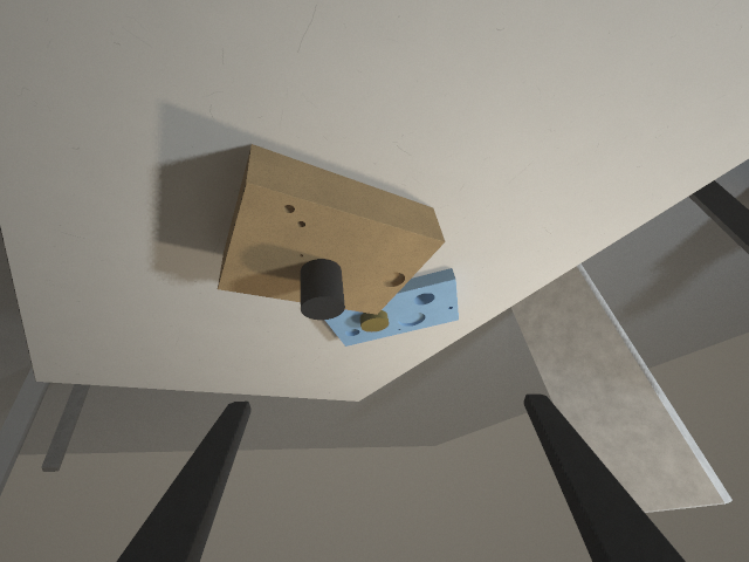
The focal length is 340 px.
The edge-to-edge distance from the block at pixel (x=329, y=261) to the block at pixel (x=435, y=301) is 1.4 cm.
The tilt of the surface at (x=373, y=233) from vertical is 90 deg.
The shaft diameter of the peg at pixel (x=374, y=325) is 4.7 cm.
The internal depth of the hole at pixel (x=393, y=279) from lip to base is 0.8 cm.
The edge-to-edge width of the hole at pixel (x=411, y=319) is 4.8 cm.
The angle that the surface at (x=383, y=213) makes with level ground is 90 deg.
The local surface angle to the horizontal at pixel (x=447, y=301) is 1 deg.
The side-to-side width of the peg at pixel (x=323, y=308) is 4.7 cm.
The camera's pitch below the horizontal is 36 deg.
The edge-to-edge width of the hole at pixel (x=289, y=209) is 1.0 cm.
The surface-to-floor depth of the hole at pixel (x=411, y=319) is 0.6 cm.
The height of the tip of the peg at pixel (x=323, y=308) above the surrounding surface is 5.1 cm.
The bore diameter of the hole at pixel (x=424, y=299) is 3.5 cm.
